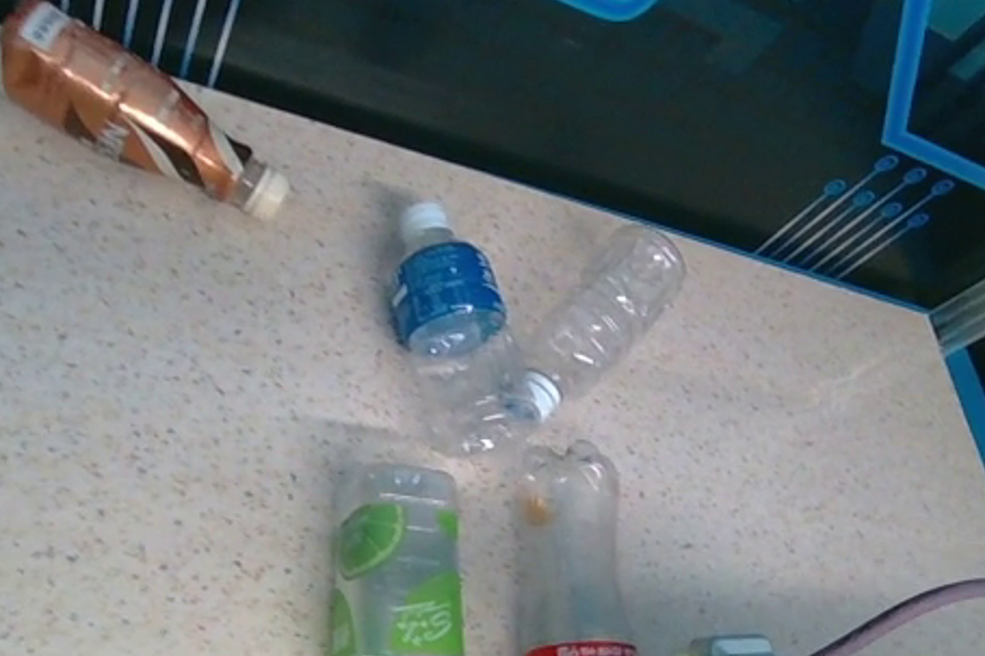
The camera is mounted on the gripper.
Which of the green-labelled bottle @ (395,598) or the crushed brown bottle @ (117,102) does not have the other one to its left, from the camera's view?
the crushed brown bottle
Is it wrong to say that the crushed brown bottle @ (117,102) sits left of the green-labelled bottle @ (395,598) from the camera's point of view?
no
